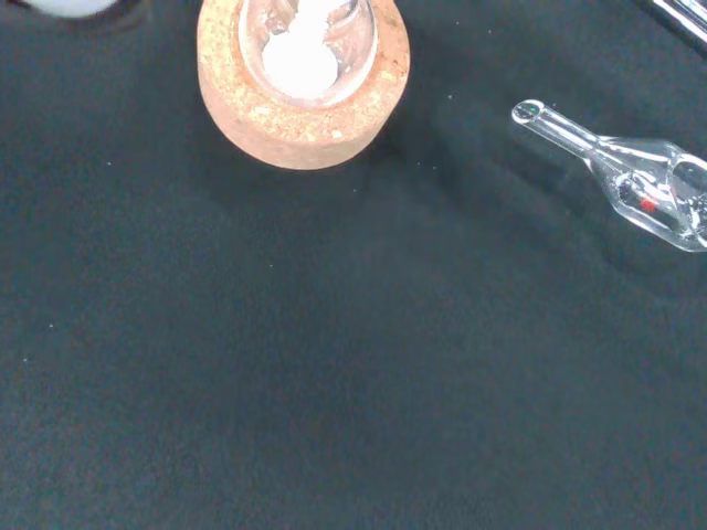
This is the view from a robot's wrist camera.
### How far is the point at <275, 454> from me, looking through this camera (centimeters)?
I'd estimate 24.6 cm.

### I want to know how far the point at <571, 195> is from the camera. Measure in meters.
It's 0.296 m away.

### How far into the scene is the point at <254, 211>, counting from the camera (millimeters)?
I'd say 262 mm.

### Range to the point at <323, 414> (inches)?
I'd say 10.0 in.

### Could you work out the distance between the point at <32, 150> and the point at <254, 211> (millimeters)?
I'd say 82 mm.

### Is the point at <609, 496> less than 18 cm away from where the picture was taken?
No.

